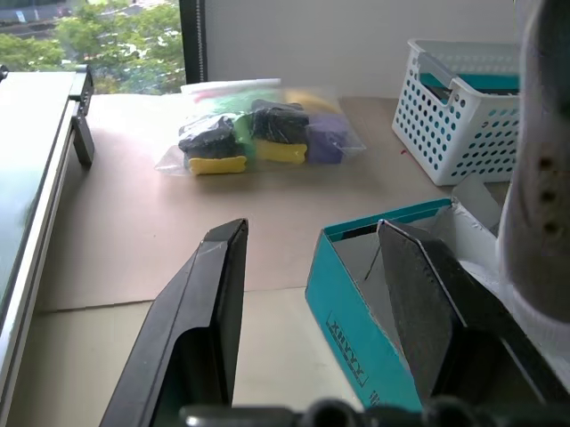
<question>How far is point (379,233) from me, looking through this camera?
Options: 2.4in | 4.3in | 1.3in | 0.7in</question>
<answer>4.3in</answer>
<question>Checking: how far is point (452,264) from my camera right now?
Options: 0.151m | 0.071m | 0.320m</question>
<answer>0.071m</answer>
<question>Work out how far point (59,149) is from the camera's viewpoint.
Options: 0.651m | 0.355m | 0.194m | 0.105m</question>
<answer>0.355m</answer>
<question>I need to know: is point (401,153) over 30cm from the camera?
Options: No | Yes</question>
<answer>Yes</answer>
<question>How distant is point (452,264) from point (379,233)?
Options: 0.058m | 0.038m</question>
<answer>0.038m</answer>
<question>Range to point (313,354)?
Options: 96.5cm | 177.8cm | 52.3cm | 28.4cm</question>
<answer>28.4cm</answer>
